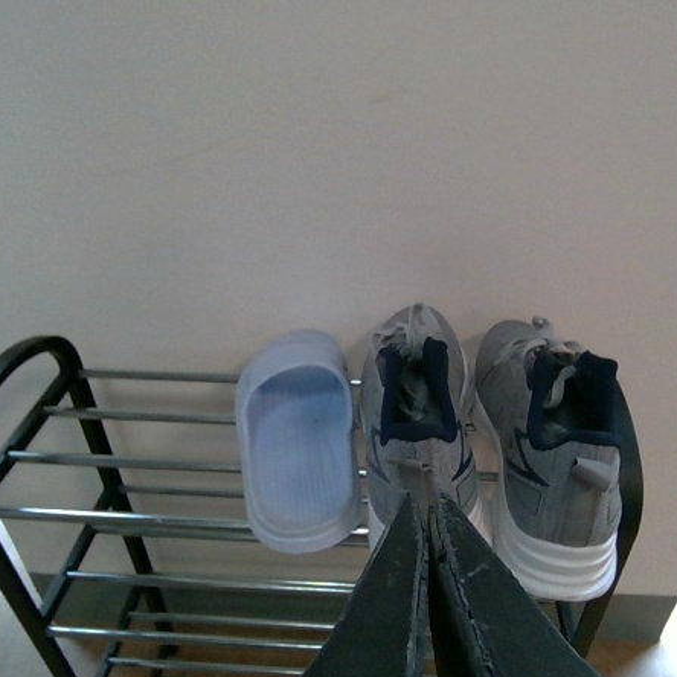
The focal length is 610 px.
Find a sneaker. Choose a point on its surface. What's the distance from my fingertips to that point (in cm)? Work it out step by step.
Where the fingertips would meet: at (424, 509), depth ≈ 10.0 cm
Sneaker: at (548, 392), depth ≈ 39.0 cm
Ahead = object depth - fingertip depth = 39.0 - 10.0 = 29.0 cm
Right of the fingertips ≈ 10.2 cm
Down from the fingertips ≈ -1.0 cm
Distance = √(ahead² + right² + down²) = √(29.0² + 10.2² + (-1.0)²) = 30.8 cm
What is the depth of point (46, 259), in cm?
52.8
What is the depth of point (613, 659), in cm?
88.8
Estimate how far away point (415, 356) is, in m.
0.419
